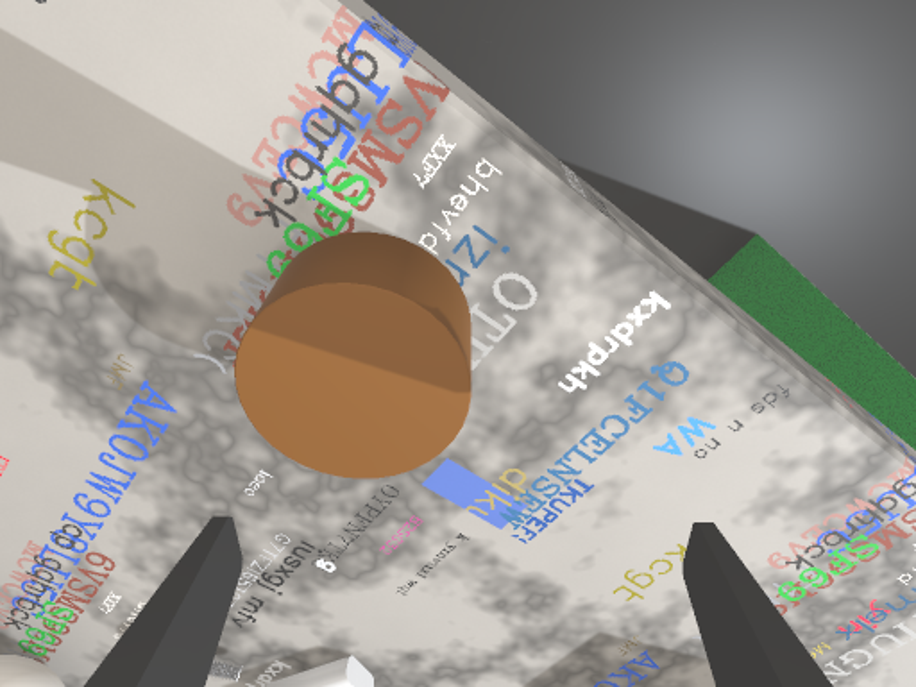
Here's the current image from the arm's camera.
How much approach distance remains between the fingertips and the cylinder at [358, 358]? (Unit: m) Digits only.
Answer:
0.030
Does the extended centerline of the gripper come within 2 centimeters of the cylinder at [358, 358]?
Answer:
Nope
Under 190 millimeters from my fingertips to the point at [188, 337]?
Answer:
Yep
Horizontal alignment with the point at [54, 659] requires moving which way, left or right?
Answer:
left
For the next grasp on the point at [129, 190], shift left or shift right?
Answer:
left
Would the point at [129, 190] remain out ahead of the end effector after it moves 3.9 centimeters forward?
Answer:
Yep
